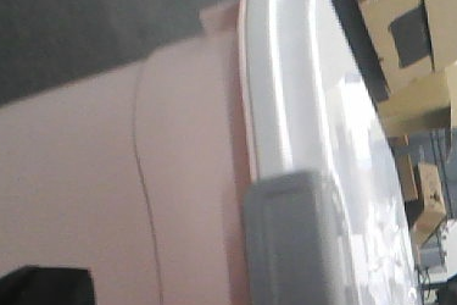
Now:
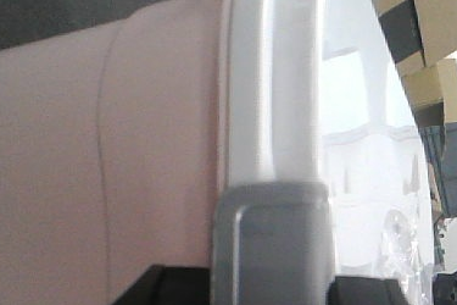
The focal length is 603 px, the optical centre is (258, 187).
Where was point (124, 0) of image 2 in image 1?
[156, 3]
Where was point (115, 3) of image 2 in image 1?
[147, 5]
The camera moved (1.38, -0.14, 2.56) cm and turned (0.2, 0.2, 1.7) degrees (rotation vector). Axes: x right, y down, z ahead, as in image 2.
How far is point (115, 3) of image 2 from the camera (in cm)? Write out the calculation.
In image 1: (147, 5)
Lens distortion: small
With the camera's turn undone = (147, 5) rotated by (-0.2, -0.2, -1.7) degrees = (140, 11)
Disparity in x = 140 - 115 = 25 px
Pixels from centre = 140 - 258 = -118 px
Depth = (focal length * move right - pixels from centre * move ahead) / disparity = (603 * 1.38 - (-118) * 2.56) / 25 = (832.14 - (-302.08)) / 25 = 1134.22 / 25 = 45.4 cm
